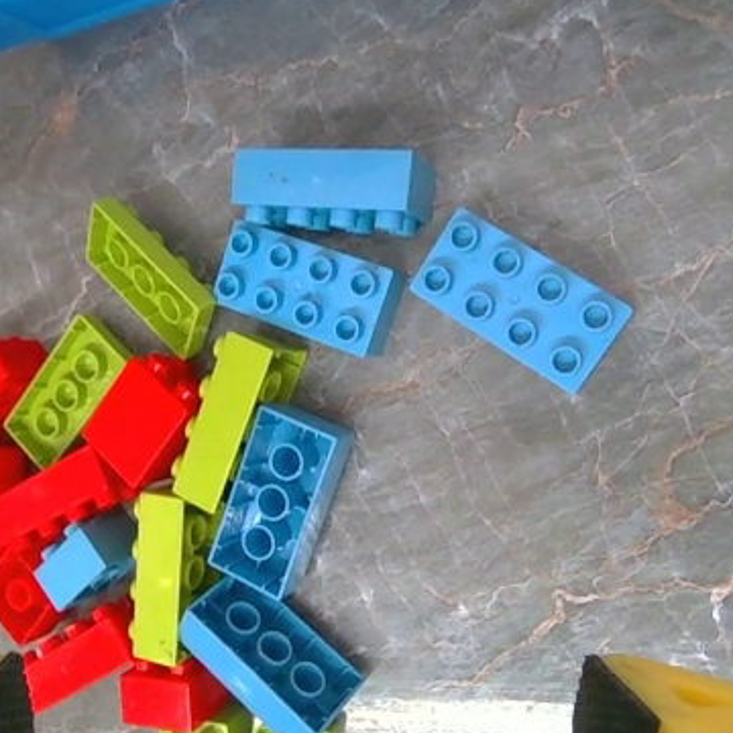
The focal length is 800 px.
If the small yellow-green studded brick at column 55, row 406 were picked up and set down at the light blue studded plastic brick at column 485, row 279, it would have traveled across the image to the right.
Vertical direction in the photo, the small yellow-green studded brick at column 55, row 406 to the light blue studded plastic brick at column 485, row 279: up.
